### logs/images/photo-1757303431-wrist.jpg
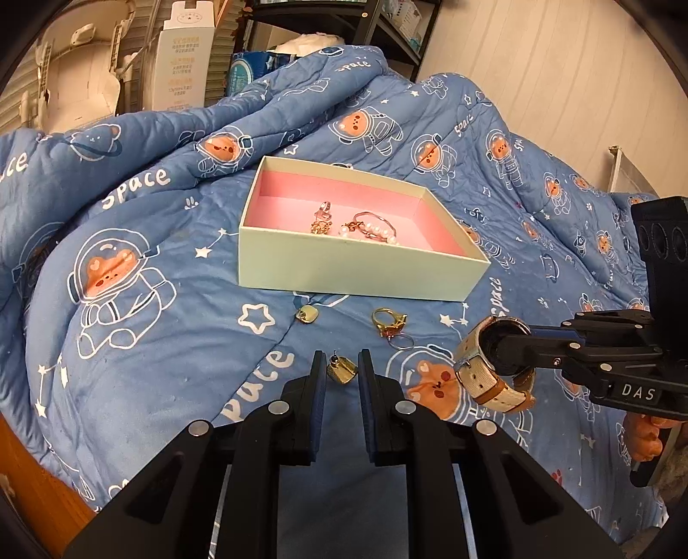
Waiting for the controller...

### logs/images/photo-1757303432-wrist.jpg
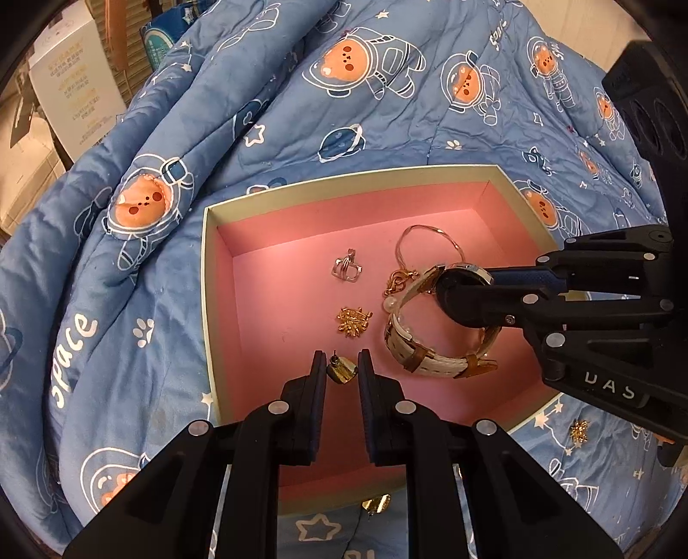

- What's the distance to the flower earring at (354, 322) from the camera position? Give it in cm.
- 14.5 cm
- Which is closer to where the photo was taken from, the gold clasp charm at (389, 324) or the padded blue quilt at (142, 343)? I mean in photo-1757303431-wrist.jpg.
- the padded blue quilt
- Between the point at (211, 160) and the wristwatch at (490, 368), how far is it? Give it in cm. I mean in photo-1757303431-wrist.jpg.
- 31.4 cm
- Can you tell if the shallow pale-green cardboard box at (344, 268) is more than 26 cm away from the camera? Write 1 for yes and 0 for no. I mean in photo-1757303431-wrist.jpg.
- 0
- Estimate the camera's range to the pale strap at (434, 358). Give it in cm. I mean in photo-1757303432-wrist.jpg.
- 10.8 cm
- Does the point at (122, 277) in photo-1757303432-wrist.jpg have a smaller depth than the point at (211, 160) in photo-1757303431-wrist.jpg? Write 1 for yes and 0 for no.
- 1
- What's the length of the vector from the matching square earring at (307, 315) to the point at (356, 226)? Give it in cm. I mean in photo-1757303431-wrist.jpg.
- 13.2 cm
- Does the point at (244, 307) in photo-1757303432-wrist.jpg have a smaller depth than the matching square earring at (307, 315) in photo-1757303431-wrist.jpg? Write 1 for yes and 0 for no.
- 1
